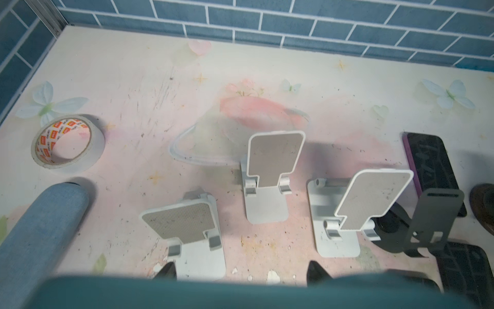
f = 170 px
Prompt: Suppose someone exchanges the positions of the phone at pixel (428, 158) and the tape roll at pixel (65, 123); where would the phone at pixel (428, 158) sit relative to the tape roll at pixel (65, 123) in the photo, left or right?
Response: left

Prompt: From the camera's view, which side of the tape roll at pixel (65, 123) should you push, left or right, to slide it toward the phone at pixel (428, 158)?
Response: left

